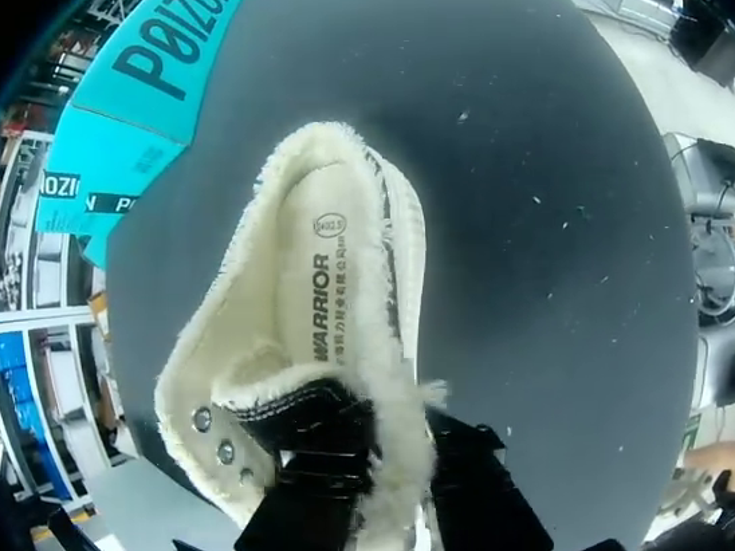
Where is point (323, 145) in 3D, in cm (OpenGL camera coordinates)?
(-2.1, 6.0, -12.0)

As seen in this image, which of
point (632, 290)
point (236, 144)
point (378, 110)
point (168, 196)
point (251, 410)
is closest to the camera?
point (251, 410)

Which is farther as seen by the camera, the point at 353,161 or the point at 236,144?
the point at 236,144

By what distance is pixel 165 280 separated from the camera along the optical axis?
228 millimetres

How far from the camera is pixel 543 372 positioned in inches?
4.52

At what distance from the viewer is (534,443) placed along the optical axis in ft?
0.37

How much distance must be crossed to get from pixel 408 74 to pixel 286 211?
4.74 inches

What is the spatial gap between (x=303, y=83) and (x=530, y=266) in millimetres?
202

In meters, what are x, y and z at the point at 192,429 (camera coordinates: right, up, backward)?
(-0.060, -0.049, -0.070)

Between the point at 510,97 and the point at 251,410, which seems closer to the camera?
the point at 251,410

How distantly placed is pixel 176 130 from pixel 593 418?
1.316ft

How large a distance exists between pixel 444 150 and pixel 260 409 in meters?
0.15

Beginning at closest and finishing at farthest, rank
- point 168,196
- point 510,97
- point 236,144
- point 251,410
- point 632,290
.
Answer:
point 251,410 → point 632,290 → point 510,97 → point 236,144 → point 168,196

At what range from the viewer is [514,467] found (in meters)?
0.12

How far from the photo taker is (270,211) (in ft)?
0.41

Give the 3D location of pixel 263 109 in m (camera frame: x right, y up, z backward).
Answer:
(-0.086, 0.137, -0.192)

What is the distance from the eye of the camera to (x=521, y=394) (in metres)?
0.12

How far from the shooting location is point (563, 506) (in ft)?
0.32

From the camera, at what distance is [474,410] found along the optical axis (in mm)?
126

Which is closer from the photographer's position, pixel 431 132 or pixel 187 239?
pixel 431 132

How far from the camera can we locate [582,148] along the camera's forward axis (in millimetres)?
111

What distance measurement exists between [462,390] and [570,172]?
0.13 m

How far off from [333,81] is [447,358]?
0.650ft
